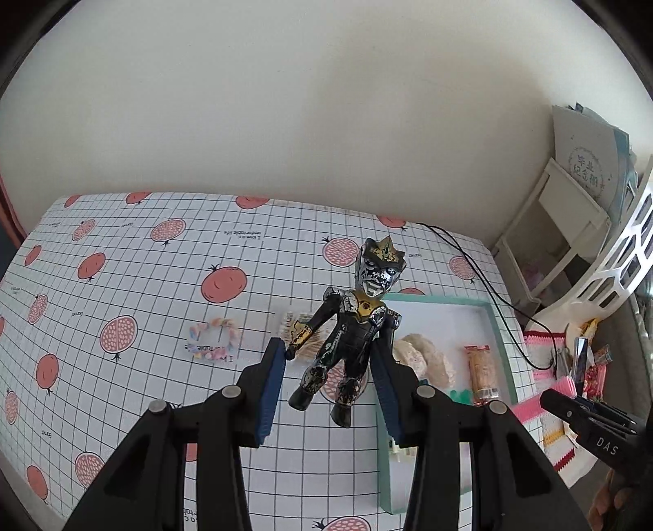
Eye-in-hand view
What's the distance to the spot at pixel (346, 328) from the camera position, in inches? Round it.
5 inches
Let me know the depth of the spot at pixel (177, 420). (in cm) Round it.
6 centimeters
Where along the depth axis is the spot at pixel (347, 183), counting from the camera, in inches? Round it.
22 inches
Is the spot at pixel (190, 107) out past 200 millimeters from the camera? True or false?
true
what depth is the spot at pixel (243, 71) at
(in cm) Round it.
34 centimeters
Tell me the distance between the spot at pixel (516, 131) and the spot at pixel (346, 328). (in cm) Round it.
69 centimeters
